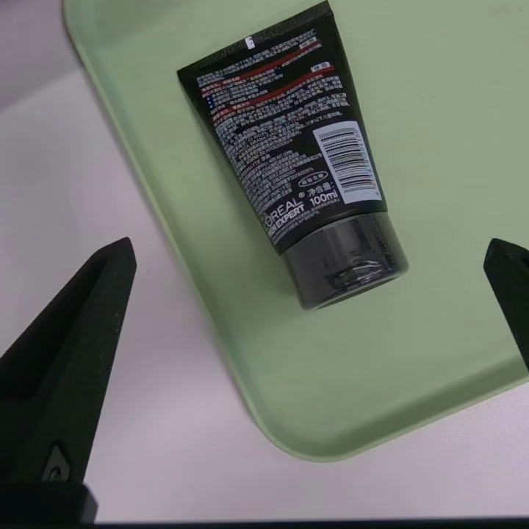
the tube_width = 56 mm.
the cap z distance from camera = 182 mm.
the white barcode depth value = 188 mm.
